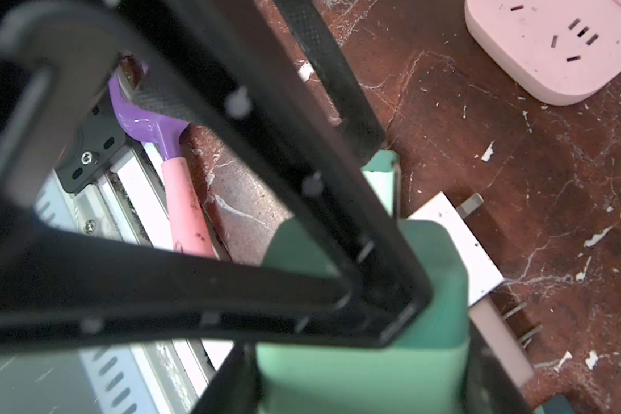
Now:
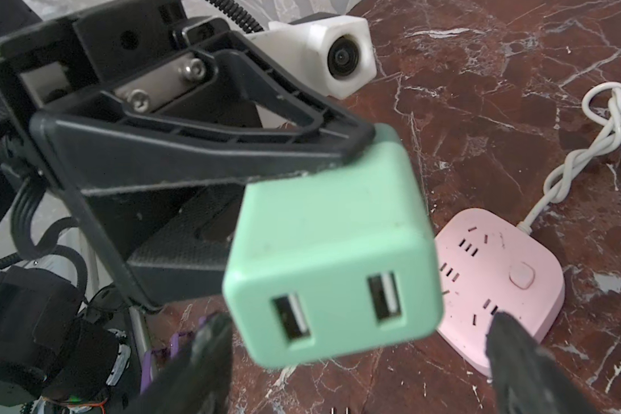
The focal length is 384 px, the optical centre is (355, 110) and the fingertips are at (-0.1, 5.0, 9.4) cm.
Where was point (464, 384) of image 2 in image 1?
[512, 108]
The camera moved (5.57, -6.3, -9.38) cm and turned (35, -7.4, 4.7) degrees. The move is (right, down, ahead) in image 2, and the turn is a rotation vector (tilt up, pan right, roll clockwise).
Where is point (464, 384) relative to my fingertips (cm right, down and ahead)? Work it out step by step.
In image 1: (512, 108)
Lens distortion: small
Without the rotation = (512, 108) rotated by (-35, 7.4, -4.7) degrees = (627, 365)
Disparity in x = 627 - 464 = 163 px
Pixels from centre = 627 - 355 = 272 px
Depth = (focal length * move right - pixels from centre * move ahead) / disparity = (384 * 5.57 - 272 * (-9.38)) / 163 = (2138.88 - (-2551.36)) / 163 = 4690.24 / 163 = 28.8 cm
Right of the camera ~ 8.2 cm
Down from the camera ~ 19.3 cm
Offset = (right, down, depth) - fingertips = (8.2, 19.3, 28.8) - (-0.1, 5.0, 9.4) = (8.3, 14.3, 19.4) cm
Between the fingers? no
